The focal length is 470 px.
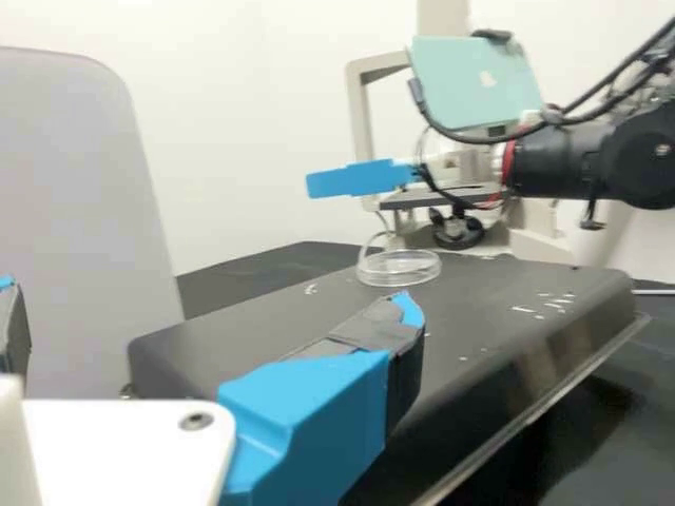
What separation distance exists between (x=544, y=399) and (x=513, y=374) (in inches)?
1.47

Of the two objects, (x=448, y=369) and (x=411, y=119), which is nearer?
(x=448, y=369)

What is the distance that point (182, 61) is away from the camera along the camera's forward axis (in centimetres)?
112.1

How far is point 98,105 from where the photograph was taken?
1.295ft

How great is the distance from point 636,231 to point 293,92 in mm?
858

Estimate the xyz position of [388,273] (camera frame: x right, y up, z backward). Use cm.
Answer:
(5.2, -1.9, -46.1)

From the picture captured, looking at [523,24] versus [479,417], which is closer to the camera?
[479,417]

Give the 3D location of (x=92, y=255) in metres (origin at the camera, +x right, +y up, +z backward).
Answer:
(-0.197, -0.001, -0.387)

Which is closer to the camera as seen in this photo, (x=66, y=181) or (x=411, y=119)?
(x=66, y=181)

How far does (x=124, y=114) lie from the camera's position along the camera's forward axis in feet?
1.345

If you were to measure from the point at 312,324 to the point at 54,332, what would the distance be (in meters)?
0.198

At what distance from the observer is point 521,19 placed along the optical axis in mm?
830

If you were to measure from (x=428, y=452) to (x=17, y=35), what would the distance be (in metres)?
1.054

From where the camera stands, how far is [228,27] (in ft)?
3.949

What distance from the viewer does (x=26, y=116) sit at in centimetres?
35.8

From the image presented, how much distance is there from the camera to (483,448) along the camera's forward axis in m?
0.257

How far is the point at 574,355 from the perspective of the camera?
0.331 meters

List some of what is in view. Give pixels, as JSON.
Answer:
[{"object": "clear petri dish", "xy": [399, 265]}]
